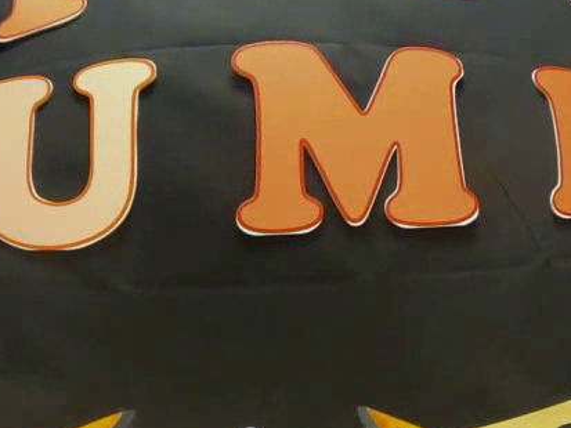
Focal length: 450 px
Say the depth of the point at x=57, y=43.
0.632m
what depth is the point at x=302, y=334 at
0.622m
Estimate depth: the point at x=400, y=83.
0.663m
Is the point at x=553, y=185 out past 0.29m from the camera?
yes
